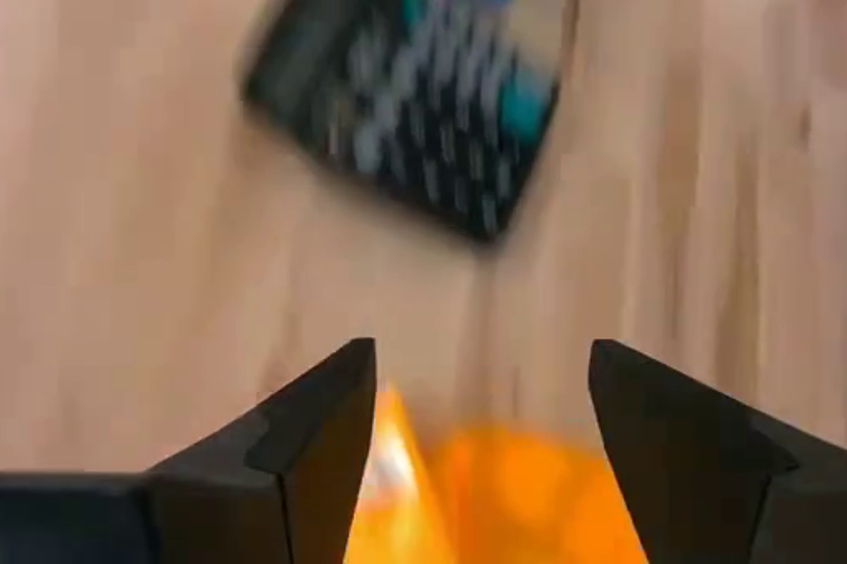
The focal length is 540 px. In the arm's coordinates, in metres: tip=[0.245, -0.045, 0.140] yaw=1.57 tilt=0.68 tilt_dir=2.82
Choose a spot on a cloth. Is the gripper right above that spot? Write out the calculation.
Cloth: pixel (477, 498)
Spot straight below the gripper: (384, 398)
Gap right in the image ≈ 0.045 m
Gap up in the image ≈ -0.043 m
Image right, in the arm's axes = (cos(yaw), sin(yaw)) = (cos(1.57), sin(1.57)) = (0.001, 1.000)
Image up, in the arm's axes = (-sin(yaw), cos(yaw)) = (-1.000, 0.001)
Move = gap right · image right + gap up · image up = 0.045 · (0.001, 1.000) + (-0.043) · (-1.000, 0.001) = (0.043, 0.045) m
Goal = tip + move = (0.245, -0.045) + (0.043, 0.045) = (0.288, 0.000) m
Length of the move = √(0.043² + 0.045²) = 0.062 m
Lined up (within 0.02 m)? 0.062 ≥ 0.02, so no
